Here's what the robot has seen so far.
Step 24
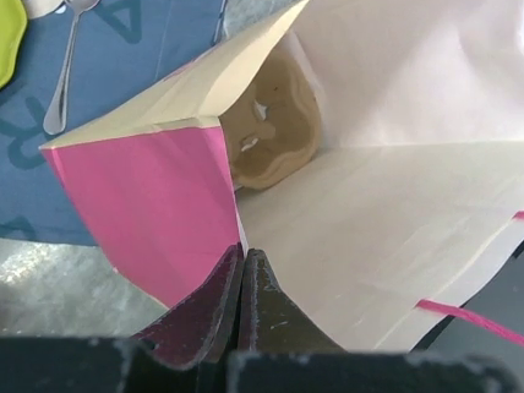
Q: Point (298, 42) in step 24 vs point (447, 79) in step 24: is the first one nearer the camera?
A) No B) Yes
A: A) No
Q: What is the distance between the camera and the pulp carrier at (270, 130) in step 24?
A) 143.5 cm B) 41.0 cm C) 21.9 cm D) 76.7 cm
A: B) 41.0 cm
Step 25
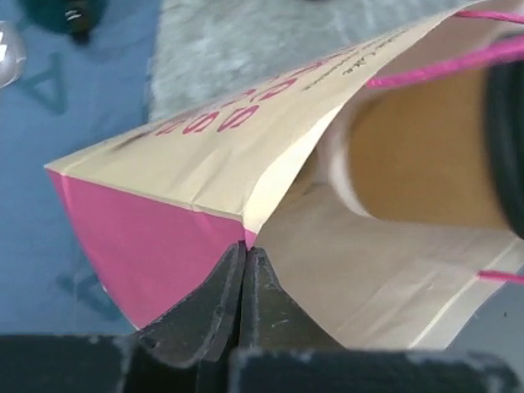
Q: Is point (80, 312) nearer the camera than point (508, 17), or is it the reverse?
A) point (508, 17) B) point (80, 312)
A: A) point (508, 17)
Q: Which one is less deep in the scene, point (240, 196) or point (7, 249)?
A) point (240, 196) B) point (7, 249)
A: A) point (240, 196)
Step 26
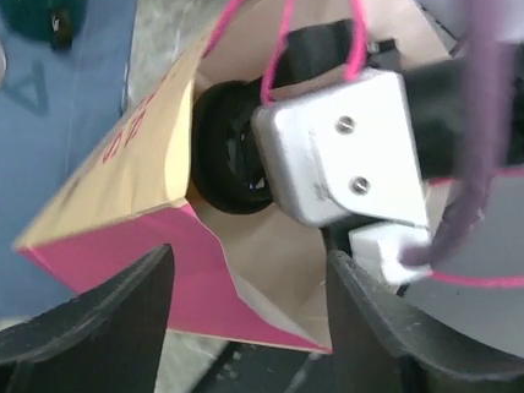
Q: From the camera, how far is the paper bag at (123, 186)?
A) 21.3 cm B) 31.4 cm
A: A) 21.3 cm
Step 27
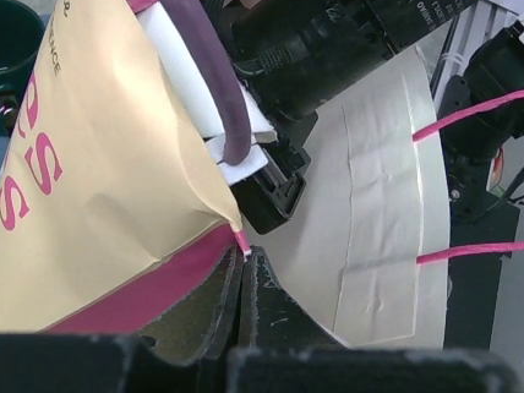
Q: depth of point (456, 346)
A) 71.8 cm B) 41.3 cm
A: B) 41.3 cm
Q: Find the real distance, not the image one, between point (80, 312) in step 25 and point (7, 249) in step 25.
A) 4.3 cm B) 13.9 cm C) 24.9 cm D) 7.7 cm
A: D) 7.7 cm
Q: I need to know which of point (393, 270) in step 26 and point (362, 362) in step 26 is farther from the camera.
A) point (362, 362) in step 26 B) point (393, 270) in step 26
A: B) point (393, 270) in step 26
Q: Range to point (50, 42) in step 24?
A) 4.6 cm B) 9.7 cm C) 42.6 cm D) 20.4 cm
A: C) 42.6 cm
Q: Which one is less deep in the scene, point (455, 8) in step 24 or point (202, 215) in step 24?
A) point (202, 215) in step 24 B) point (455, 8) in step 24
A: A) point (202, 215) in step 24
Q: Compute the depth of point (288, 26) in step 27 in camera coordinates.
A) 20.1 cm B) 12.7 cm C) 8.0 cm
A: A) 20.1 cm
